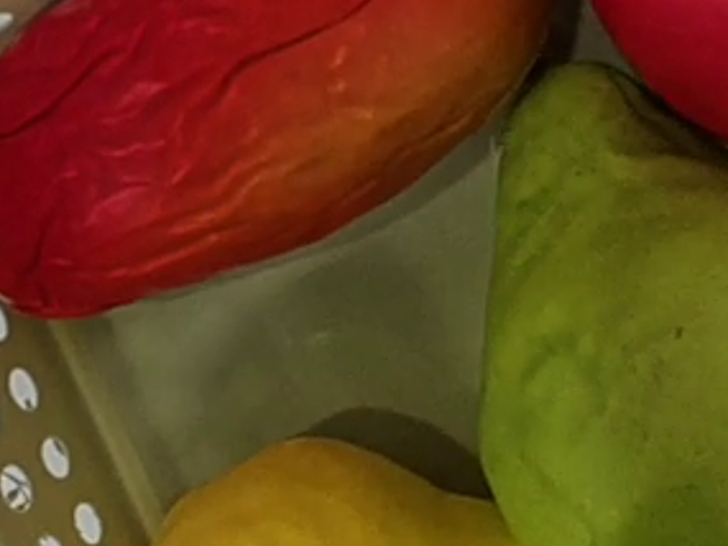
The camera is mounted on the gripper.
Depth to the long fruit near <241, 80>, please. I need it in mm. -> 117
depth of the pear near <673, 361>
I need it in mm. -> 103
camera to the spot at <678, 524> distance pls
I need it in mm. -> 102
Which would the camera see as farther away: the spot at <243, 118> or the spot at <243, 281>? -> spot at <243, 281>
Depth check: which is nearer the camera, the spot at <223, 376> or the spot at <98, 248>? -> spot at <98, 248>
Give the depth of the spot at <90, 225> relative to the camera. I need it in mm. -> 124
Tell me how far into the scene the spot at <3, 39> sits, measured from the camera. I need it in mm. -> 139
